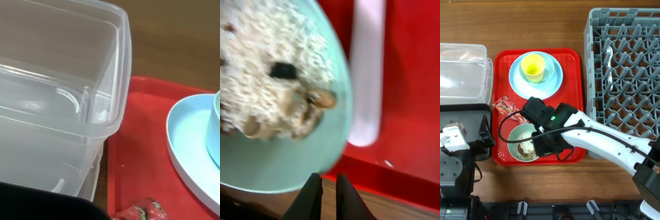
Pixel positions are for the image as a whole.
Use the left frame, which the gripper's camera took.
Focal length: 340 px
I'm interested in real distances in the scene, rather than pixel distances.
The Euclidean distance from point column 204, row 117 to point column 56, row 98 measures 163 mm.
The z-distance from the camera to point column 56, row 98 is 359 mm.
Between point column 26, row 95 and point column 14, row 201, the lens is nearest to point column 14, row 201.
